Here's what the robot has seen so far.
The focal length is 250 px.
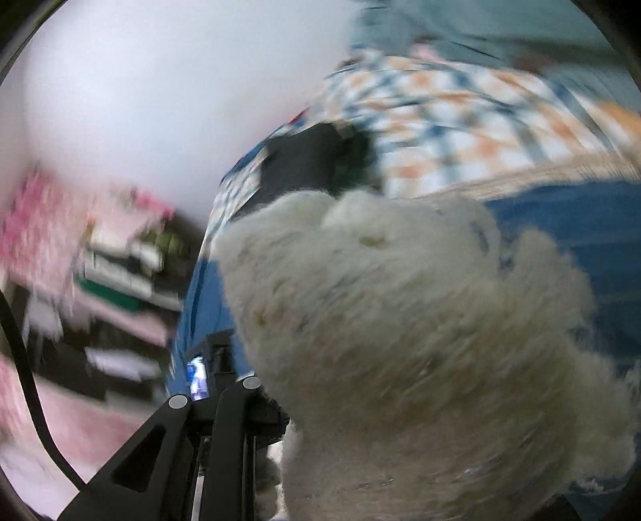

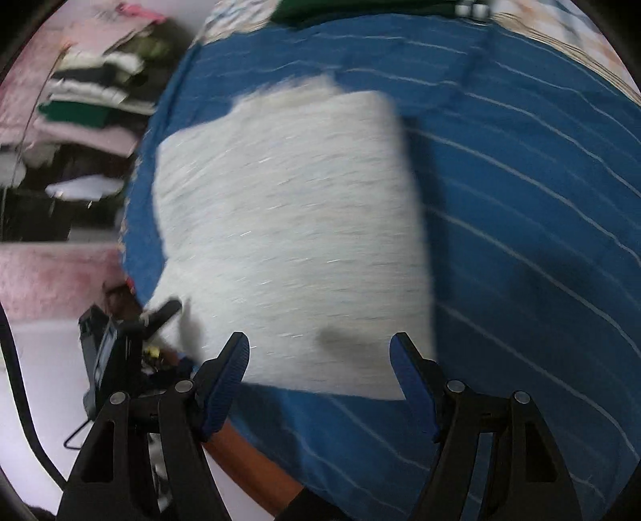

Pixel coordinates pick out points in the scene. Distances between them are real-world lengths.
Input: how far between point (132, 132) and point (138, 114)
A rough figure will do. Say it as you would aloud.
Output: thirteen centimetres
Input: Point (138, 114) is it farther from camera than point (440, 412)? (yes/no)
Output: yes
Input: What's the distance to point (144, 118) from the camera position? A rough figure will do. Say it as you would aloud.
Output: one hundred eleven centimetres
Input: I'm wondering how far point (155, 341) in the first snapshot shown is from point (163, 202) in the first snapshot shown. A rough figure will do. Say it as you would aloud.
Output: one hundred eight centimetres
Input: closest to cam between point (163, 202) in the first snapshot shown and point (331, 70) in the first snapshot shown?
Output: point (331, 70) in the first snapshot shown
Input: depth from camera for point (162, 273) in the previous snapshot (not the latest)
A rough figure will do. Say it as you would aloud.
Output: one hundred sixty-seven centimetres
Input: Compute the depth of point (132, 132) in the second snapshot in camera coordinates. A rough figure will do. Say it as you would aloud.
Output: one hundred eleven centimetres
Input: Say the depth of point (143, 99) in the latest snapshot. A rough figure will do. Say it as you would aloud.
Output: one hundred centimetres
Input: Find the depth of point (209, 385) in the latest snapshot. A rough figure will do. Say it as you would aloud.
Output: eight centimetres
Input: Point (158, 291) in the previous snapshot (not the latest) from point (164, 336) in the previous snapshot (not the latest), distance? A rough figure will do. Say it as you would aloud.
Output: thirty-five centimetres
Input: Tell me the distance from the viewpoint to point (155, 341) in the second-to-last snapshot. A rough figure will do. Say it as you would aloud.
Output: one hundred fifty-nine centimetres
